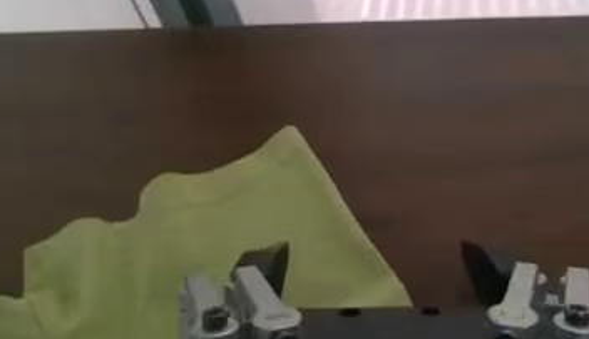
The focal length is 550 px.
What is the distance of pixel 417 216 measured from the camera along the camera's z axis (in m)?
0.270

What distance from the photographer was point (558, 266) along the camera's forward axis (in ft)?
0.778

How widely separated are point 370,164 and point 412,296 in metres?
0.078

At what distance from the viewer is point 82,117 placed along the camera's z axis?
0.380 meters

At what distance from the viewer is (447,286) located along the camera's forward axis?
0.805 ft

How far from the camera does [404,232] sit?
0.267m

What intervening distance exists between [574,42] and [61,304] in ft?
1.033

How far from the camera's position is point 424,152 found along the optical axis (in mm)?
293

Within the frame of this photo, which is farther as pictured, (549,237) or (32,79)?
(32,79)

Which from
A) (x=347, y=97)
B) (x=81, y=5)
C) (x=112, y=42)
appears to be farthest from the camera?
(x=81, y=5)

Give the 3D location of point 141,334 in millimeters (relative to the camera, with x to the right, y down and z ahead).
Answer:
(-68, 74, 264)

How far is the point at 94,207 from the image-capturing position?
32.6 cm

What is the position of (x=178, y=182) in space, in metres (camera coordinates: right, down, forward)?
(-0.062, 0.007, 0.308)

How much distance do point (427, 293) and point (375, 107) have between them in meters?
0.119

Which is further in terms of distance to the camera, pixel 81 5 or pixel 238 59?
pixel 81 5

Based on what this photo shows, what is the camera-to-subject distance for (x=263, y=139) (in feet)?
1.077

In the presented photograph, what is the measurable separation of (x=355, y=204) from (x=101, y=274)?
129 millimetres

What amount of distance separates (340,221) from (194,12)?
405 mm

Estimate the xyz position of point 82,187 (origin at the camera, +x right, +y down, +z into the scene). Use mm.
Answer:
(-123, 10, 339)

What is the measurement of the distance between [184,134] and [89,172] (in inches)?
2.36

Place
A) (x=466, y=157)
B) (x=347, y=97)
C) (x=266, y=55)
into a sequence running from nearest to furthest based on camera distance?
(x=466, y=157)
(x=347, y=97)
(x=266, y=55)

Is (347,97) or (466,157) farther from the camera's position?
(347,97)

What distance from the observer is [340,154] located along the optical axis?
0.306 metres
